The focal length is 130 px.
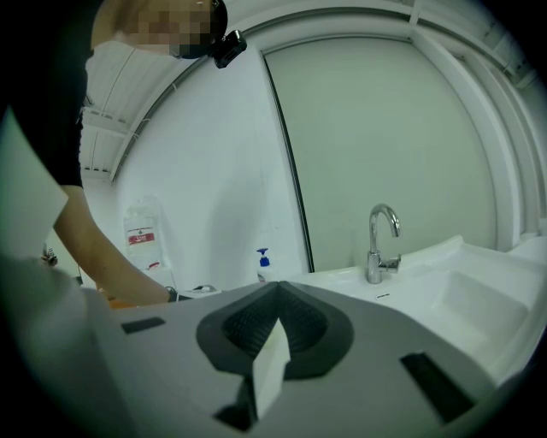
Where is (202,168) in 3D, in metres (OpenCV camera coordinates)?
(-0.405, -0.269, 0.641)

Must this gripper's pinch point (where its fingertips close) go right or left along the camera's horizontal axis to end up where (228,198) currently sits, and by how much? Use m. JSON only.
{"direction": "left", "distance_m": 0.214}

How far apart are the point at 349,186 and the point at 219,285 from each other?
0.852 meters

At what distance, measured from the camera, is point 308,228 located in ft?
2.034

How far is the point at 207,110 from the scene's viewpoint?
2.105ft

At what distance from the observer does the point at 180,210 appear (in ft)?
2.344

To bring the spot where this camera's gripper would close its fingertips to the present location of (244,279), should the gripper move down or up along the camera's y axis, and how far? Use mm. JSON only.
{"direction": "down", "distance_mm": 248}

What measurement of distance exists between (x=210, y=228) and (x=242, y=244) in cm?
20.6

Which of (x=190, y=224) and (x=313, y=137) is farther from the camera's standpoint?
(x=190, y=224)

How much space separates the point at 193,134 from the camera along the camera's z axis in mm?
676

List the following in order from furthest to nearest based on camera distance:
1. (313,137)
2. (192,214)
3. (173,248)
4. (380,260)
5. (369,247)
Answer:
1. (173,248)
2. (192,214)
3. (313,137)
4. (369,247)
5. (380,260)

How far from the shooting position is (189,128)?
0.695m

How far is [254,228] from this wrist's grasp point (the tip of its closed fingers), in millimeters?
449

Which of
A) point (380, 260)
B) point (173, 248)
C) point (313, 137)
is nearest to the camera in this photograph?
point (380, 260)

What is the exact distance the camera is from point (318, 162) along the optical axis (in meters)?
0.596

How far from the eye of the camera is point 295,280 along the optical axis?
46.4cm

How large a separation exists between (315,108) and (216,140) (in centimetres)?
58.4

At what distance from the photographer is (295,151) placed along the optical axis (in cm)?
63.0

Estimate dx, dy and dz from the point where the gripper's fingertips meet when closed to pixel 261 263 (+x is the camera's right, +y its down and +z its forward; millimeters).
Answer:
(-39, 100, 298)

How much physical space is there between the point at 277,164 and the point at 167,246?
0.966m

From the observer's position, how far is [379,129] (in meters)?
0.485

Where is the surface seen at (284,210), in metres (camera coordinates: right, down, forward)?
(0.035, -0.027, 0.503)

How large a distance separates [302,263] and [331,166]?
475mm

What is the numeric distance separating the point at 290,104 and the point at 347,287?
0.960m

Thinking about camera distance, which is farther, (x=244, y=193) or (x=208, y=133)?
(x=208, y=133)

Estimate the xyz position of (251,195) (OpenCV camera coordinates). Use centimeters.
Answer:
(-10.2, -9.3, 54.6)
